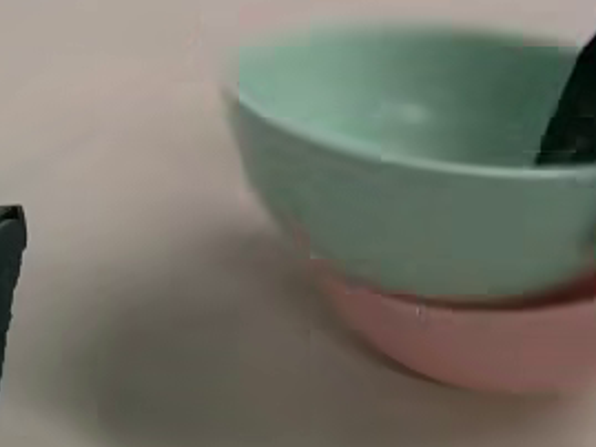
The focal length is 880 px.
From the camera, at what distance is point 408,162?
0.21 m

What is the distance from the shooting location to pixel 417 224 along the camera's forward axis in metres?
0.22

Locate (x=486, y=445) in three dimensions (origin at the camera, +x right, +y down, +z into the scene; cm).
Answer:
(5.4, 6.4, 26.1)

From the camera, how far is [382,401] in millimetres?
272

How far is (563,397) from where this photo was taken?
0.902 ft

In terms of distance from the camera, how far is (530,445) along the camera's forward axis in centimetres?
26.0

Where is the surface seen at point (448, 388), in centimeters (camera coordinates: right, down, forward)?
(4.6, 5.0, 27.7)

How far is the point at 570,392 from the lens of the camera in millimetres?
276

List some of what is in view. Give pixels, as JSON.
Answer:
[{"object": "small round salmon-pink bowl", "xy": [484, 333]}]

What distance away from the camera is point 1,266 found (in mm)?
93

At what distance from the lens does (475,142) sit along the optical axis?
12.03 inches
